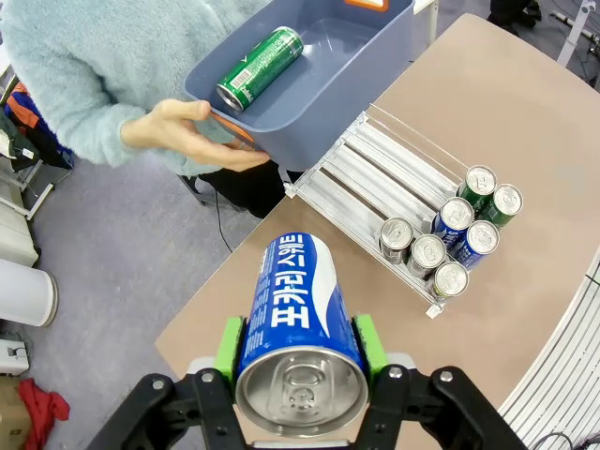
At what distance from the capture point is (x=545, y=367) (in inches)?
22.76

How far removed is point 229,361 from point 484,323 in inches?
22.22

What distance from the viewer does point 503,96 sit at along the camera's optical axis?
65.2 cm

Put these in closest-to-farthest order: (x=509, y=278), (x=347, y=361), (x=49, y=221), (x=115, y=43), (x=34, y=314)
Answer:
(x=347, y=361)
(x=115, y=43)
(x=509, y=278)
(x=34, y=314)
(x=49, y=221)

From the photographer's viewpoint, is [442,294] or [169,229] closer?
[442,294]

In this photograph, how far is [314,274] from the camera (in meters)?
0.16

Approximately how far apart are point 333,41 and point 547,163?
518 mm

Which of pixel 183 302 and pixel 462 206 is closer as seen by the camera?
pixel 462 206

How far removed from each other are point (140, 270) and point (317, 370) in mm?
1849

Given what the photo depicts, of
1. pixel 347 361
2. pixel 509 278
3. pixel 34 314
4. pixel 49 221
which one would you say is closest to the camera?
pixel 347 361

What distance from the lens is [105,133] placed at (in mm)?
416

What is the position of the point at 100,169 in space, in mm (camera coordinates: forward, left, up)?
(2038, 1401, 401)

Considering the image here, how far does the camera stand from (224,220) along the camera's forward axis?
1.69 meters

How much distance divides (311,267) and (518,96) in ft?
2.53

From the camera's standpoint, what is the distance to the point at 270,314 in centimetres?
13.2

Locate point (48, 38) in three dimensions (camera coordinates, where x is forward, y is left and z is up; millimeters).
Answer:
(336, 374, 277)

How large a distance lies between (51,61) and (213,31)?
0.27 m

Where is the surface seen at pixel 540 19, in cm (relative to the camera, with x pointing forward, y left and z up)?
(170.2, -177.8, 154.9)

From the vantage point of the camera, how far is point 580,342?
56.9 cm

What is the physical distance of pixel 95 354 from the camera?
5.240 ft

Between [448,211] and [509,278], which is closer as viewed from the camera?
[448,211]

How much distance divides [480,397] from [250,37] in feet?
1.71

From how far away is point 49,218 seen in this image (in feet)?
6.66
